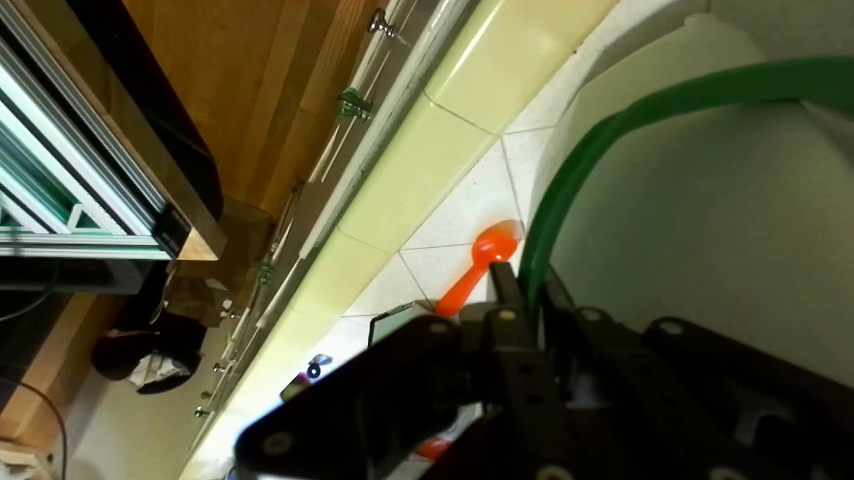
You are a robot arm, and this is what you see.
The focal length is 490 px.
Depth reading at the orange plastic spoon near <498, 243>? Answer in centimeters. 38.2 centimetres
